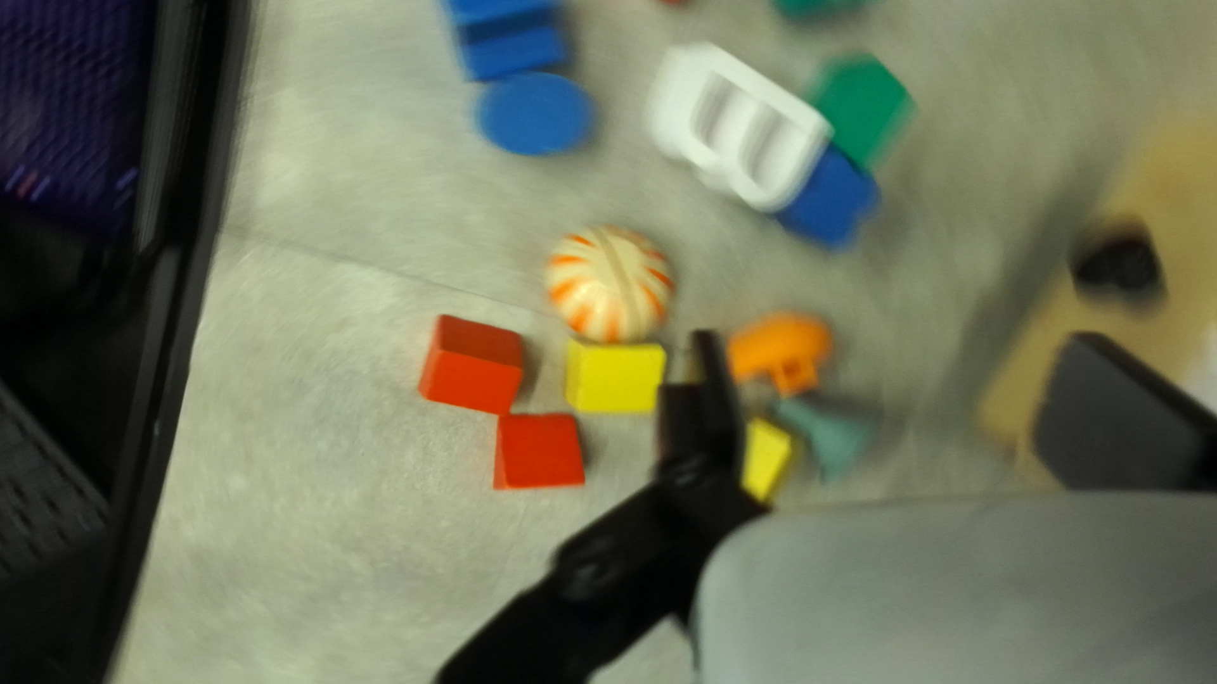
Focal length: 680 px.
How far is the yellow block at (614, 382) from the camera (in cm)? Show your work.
Real size ≈ 3.4 cm
Opposite edges: (613, 413), (617, 344)
Size in pixels = sqrt((617 - 613)^2 + (413 - 344)^2) = 69 px
Depth = focal length * real size / size in pixels = 680 * 3.4 / 69 = 33.5 cm
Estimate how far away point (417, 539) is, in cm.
35.8
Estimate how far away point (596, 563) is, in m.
0.099
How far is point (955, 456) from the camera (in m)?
0.446
